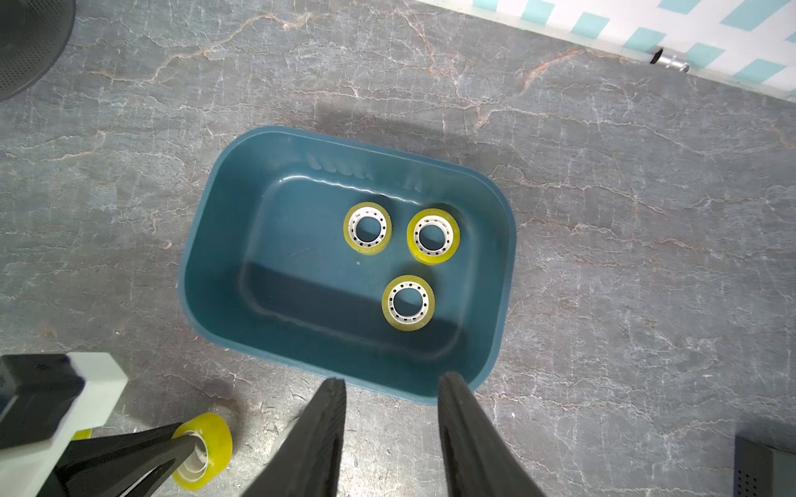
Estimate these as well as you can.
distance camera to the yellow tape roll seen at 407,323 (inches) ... 9.7
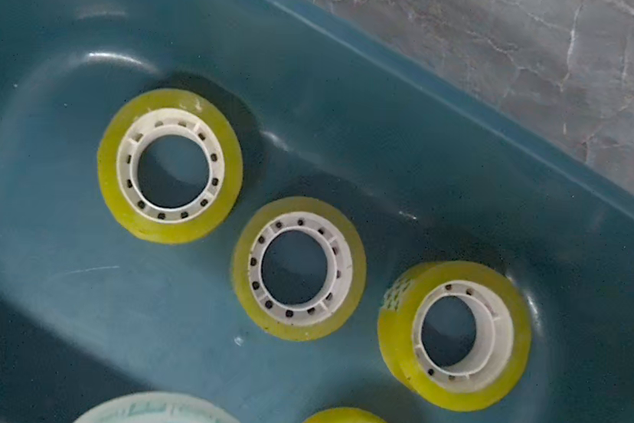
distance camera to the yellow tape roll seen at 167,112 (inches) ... 6.7
